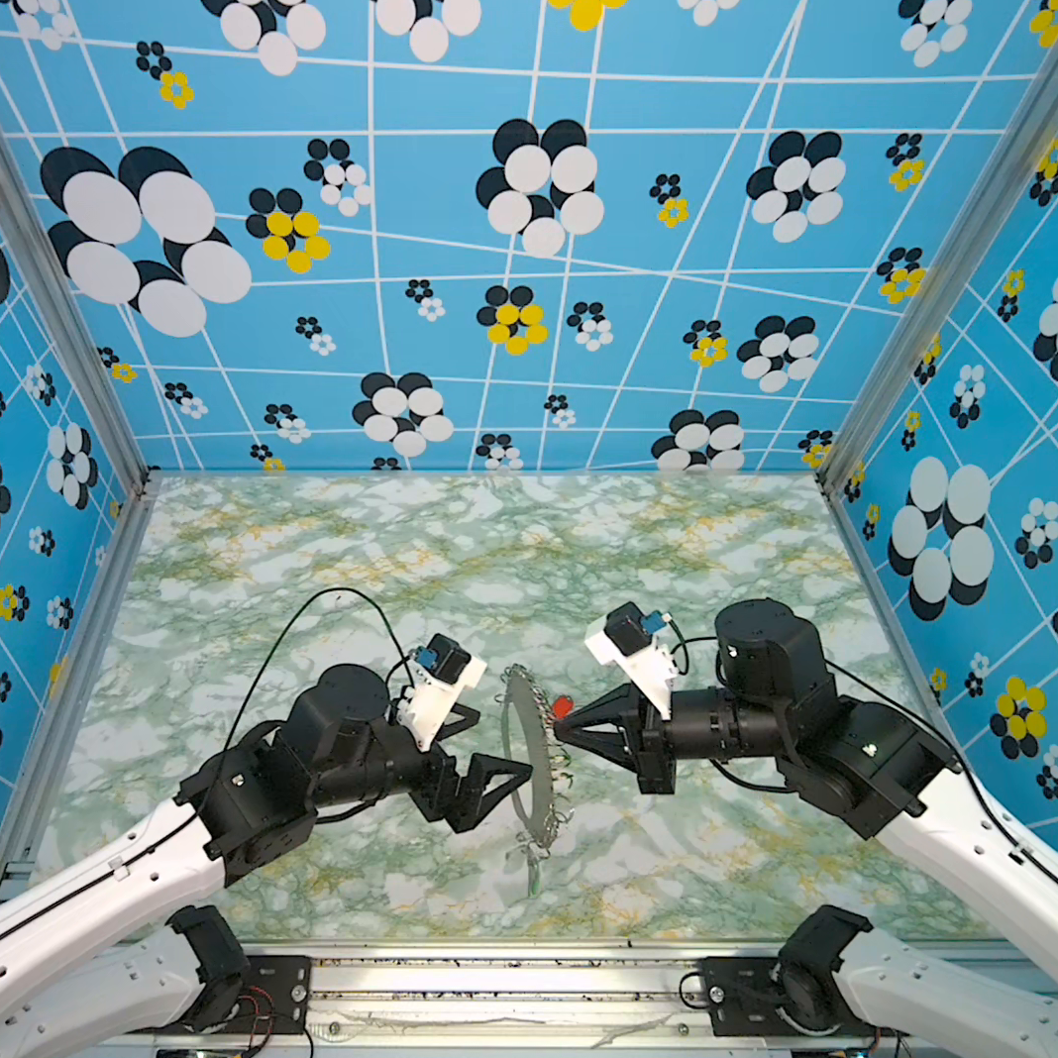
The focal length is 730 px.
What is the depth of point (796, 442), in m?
1.202
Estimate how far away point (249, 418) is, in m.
1.183
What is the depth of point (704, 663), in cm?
100.0
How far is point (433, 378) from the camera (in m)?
1.122
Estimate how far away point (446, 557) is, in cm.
112.1
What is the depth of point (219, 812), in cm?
52.2
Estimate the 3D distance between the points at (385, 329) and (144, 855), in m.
0.782
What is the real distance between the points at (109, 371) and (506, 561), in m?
0.667
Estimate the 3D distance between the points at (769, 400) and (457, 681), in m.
0.801
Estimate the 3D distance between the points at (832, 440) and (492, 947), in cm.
94.2
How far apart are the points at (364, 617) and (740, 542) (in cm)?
59.4
